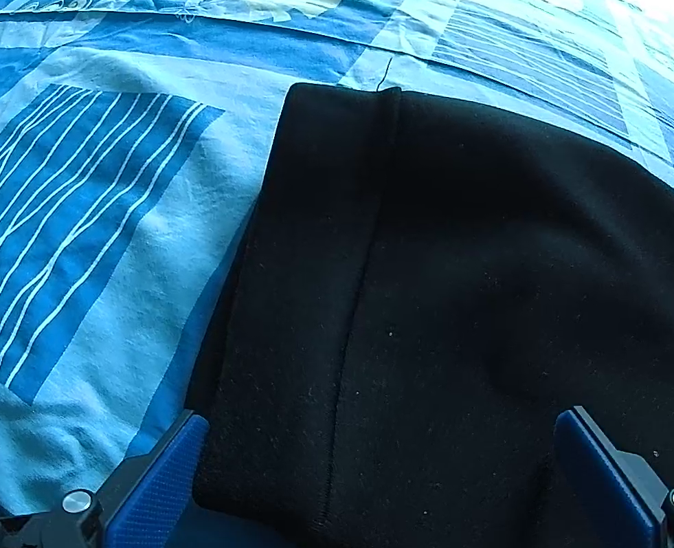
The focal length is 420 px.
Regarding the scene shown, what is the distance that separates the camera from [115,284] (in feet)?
0.475

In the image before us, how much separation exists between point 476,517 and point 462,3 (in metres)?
0.373

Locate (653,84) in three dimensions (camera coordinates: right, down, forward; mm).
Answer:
(290, -186, 287)

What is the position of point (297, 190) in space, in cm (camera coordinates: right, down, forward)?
(-1.3, -2.7, 13.8)

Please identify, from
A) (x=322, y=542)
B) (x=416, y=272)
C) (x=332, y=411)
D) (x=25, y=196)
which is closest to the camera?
(x=322, y=542)

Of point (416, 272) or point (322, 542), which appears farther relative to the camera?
point (416, 272)

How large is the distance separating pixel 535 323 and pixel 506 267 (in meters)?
0.021

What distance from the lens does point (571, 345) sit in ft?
0.392

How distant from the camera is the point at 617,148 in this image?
0.213m

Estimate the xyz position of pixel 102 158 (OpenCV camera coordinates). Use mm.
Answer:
(-116, -57, 180)

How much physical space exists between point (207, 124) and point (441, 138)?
110 millimetres

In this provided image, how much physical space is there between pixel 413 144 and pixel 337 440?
3.88 inches

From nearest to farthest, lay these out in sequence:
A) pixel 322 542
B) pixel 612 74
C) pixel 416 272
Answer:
pixel 322 542 → pixel 416 272 → pixel 612 74

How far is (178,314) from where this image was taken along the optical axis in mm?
139

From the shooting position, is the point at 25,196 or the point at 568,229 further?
the point at 25,196

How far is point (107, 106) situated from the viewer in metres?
0.199

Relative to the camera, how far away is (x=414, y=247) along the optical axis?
136 mm

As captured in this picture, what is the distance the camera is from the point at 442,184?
139 millimetres

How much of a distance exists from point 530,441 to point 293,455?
68 millimetres

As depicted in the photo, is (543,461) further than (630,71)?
No

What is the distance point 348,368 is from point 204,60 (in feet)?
0.675

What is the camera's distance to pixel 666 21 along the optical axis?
46.1cm

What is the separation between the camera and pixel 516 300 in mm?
125
